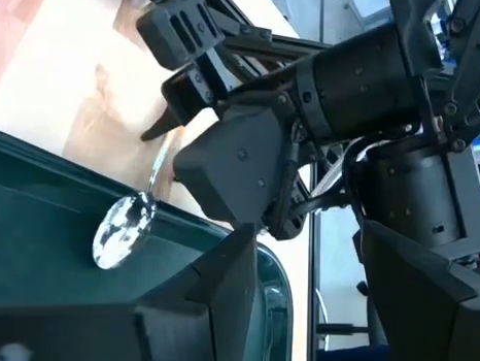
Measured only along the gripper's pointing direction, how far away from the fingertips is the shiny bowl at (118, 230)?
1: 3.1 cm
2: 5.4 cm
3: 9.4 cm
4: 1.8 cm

3

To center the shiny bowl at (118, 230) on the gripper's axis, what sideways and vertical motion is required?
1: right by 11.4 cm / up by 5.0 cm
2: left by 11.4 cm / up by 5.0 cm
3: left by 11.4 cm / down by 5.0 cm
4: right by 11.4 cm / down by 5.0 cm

3

